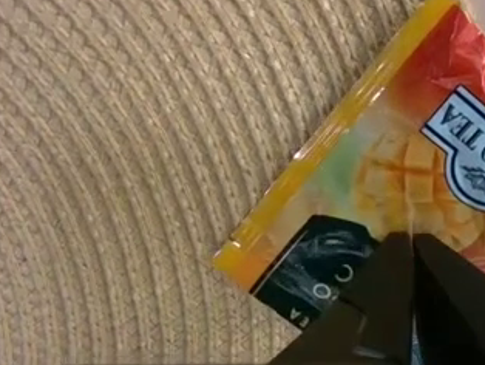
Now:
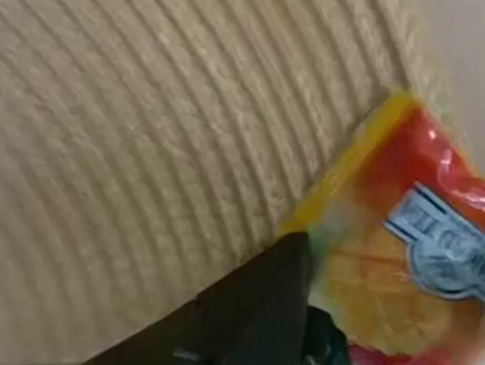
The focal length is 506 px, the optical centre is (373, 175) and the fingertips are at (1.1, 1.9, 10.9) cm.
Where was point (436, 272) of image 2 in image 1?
[474, 184]
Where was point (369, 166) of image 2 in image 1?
[407, 71]
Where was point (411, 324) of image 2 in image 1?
[447, 230]
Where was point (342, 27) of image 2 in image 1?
out of view
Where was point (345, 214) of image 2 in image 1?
[379, 121]
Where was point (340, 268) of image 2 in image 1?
[373, 178]
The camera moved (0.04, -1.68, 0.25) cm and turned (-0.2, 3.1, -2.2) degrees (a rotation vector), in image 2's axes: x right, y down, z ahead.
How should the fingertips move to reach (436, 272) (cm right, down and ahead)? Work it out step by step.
In image 1: (474, 184)
Lens distortion: small
With the camera's turn undone = (474, 184) rotated by (0.2, -3.1, 2.2) degrees = (445, 185)
Shift in y = 185 − 272 = -87 px
Pixels from centre = 185 − 175 = 10 px
Depth = (focal length × move down − pixels from centre × move ahead) ÷ shift = (506 × (-1.68) − 10 × 0.25) ÷ (-87) = (-850.08 − 2.5) ÷ (-87) = -852.58 ÷ (-87) = 9.8 cm
Right of the camera = (x − centre x) × depth ÷ focal length = (436 − 373) × 9.8 ÷ 506 = 1.2 cm
Down from the camera = (y − centre y) × depth ÷ focal length = (272 − 175) × 9.8 ÷ 506 = 1.9 cm
Offset = (right, down, depth) − fingertips = (1.2, 1.9, 9.8) − (1.1, 1.9, 10.9) = (0.1, 0.0, -1.1) cm
Between the fingers? yes
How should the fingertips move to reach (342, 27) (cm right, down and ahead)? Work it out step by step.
In image 1: out of view, so can't triangulate
Depth ≈ 10.0 cm
Right of the camera = (x − centre x) × depth ÷ focal length = (342 − 373) × 10.0 ÷ 506 = -0.6 cm
Down from the camera = (y − centre y) × depth ÷ focal length = (27 − 175) × 10.0 ÷ 506 = -2.9 cm
Offset = (right, down, depth) − fingertips = (-0.6, -2.9, 10.0) − (1.1, 1.9, 10.9) = (-1.7, -4.8, -0.9) cm
Between the fingers? no
